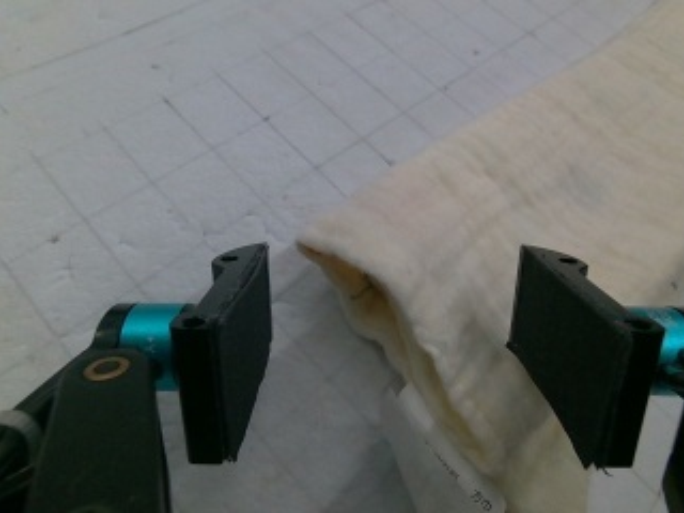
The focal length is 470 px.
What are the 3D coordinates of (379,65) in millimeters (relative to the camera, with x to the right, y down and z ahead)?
(13, -68, 165)

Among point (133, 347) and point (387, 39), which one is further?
point (387, 39)

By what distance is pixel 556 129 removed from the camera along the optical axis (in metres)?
0.137

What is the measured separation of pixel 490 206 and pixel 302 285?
5.3 centimetres

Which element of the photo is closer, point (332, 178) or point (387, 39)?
point (332, 178)

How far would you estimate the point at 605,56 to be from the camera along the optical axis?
0.518 feet

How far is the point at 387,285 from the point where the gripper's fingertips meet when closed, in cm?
3.0

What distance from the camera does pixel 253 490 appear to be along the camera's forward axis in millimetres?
97

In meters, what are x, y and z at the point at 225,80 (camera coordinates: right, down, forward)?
(-0.038, -0.057, 0.150)

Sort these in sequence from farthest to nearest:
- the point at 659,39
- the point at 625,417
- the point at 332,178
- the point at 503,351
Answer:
the point at 659,39 > the point at 332,178 > the point at 503,351 > the point at 625,417

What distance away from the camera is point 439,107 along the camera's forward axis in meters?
0.159

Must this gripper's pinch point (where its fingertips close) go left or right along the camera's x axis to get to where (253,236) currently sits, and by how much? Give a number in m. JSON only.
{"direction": "left", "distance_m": 0.035}

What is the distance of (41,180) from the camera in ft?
0.407

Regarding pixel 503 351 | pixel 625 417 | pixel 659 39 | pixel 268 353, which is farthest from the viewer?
pixel 659 39

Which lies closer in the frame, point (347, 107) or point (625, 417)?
point (625, 417)

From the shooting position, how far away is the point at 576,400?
72mm

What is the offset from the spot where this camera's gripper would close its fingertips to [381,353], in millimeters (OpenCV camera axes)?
(-1, 17, 2)

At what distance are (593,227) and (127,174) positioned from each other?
5.02 inches

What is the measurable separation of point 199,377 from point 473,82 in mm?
146

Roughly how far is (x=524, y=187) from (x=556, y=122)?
0.029 meters

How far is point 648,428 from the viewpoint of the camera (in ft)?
0.350

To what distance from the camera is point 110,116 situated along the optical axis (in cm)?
13.7

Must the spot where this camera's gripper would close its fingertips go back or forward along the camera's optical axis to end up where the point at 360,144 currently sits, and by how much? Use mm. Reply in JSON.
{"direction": "forward", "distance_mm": 33}

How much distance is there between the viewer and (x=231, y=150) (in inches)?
5.42

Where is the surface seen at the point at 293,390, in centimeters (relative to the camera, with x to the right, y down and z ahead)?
(-1.1, 3.1, 10.8)
